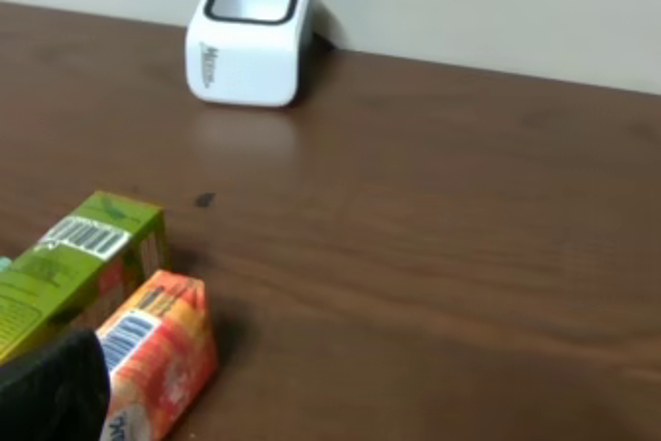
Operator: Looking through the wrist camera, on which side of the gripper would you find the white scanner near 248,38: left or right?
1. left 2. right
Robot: 1
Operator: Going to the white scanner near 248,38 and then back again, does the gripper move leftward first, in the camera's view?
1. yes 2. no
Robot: 1
